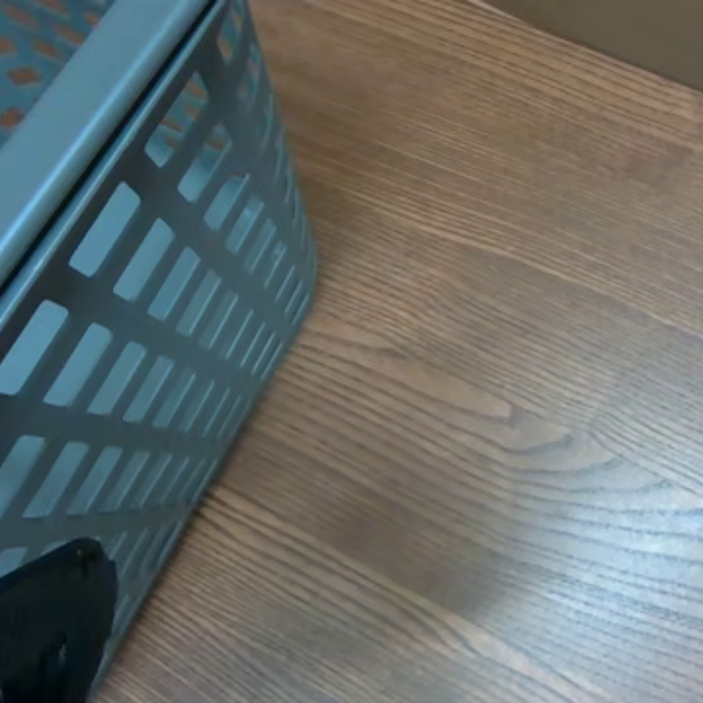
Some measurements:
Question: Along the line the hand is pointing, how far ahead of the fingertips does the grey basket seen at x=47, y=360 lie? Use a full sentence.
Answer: The approach-axis offset between the TCP and the grey basket seen at x=47, y=360 is 2.9 inches.

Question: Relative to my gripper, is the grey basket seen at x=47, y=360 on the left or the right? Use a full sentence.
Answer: Relative to the end effector, the grey basket seen at x=47, y=360 falls on the left.

